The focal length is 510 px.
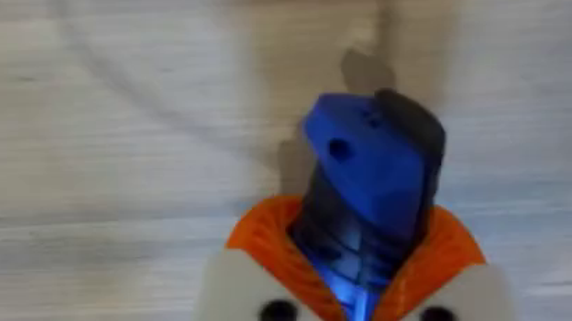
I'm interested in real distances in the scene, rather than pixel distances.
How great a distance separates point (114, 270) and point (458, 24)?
0.193 m

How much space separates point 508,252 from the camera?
23.3 cm

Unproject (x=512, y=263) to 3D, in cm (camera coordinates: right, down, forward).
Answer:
(11.1, 5.0, 23.6)

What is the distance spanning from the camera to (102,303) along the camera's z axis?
268mm

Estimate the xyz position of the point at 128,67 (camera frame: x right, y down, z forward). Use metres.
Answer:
(-0.059, -0.035, 0.205)

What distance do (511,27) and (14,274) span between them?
0.825ft

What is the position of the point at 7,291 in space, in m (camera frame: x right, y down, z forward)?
(-0.137, 0.065, 0.268)

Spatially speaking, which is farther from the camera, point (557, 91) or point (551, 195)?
point (551, 195)

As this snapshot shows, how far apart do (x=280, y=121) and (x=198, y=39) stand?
4.4cm

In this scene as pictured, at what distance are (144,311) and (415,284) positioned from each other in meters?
0.170

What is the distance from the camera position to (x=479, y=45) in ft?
0.612

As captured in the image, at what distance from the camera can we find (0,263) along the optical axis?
0.259m

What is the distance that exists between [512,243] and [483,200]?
0.101 ft

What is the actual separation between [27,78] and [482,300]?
18.5 cm

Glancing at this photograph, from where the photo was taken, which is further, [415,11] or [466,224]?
[466,224]

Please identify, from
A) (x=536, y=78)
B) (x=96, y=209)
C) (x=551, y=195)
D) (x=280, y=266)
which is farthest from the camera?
(x=96, y=209)

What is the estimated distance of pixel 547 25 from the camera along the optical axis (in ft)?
0.591

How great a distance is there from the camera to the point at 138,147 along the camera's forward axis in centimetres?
22.2

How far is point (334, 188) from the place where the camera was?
6.73 inches

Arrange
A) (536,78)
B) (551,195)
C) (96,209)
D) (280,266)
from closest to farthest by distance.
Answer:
(280,266), (536,78), (551,195), (96,209)

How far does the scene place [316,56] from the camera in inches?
7.68

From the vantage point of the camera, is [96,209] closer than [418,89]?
No

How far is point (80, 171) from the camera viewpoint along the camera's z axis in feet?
0.756
